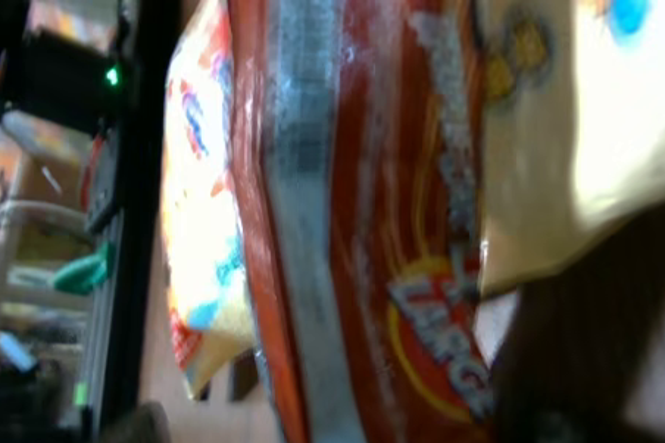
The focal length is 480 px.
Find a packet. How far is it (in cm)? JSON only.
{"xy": [359, 94], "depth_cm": 6.7}
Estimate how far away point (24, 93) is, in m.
0.322
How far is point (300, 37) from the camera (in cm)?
6.6
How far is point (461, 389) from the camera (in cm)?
8.0
